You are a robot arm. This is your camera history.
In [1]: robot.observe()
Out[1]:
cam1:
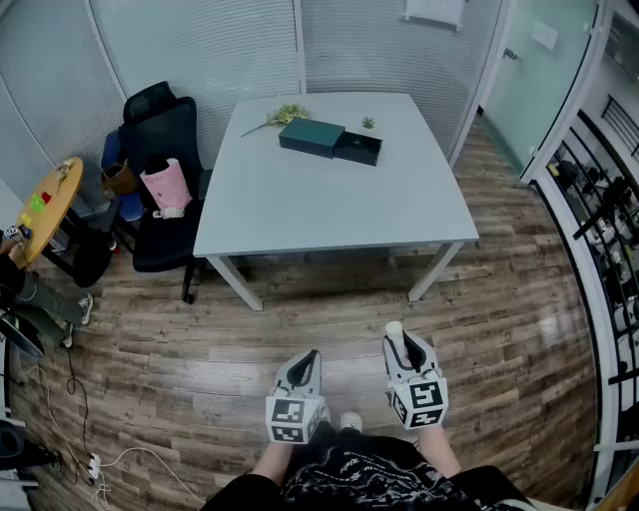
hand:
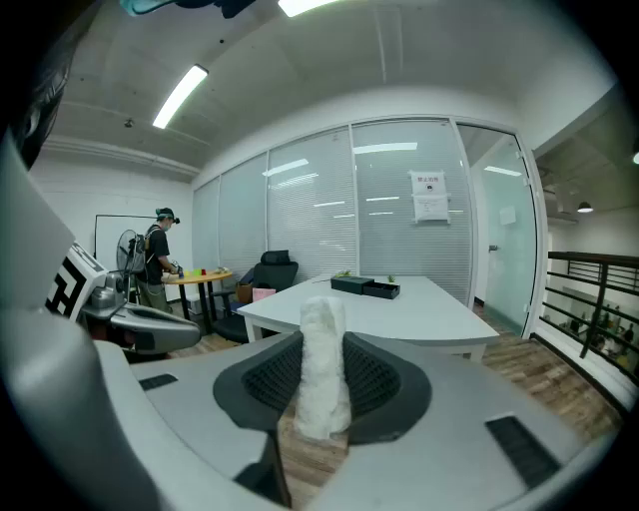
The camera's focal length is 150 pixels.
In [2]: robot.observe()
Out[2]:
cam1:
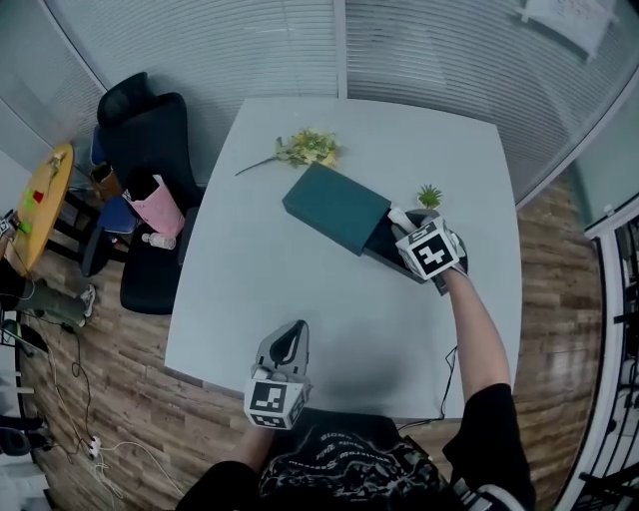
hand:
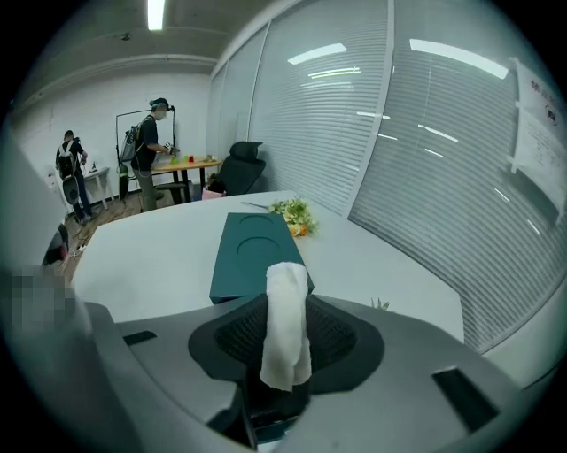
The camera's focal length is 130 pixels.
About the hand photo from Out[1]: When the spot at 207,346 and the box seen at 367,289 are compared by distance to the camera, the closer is the box seen at 367,289.
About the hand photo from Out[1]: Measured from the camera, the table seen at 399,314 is 0.55 m away.
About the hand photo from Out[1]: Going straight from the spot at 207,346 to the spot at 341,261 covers 1.81 m.
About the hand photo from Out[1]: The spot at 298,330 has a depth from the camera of 0.52 m.
